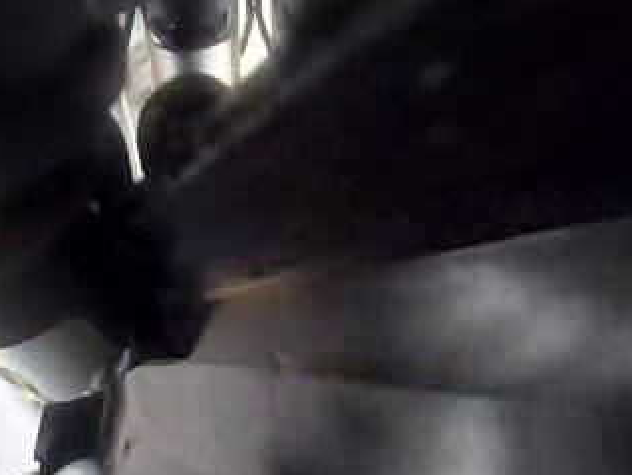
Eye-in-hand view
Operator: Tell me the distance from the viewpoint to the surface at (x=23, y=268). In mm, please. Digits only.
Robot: 66
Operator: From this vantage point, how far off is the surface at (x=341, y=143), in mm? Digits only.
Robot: 62
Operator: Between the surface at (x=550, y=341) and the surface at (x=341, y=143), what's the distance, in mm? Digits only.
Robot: 28
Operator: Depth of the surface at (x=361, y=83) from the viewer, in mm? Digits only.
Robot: 55
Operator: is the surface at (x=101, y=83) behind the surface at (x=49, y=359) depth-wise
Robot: no
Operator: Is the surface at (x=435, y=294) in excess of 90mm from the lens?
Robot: no
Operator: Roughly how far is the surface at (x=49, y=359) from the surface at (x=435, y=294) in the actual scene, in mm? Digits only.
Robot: 56
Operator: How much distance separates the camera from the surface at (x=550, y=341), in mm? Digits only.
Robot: 60
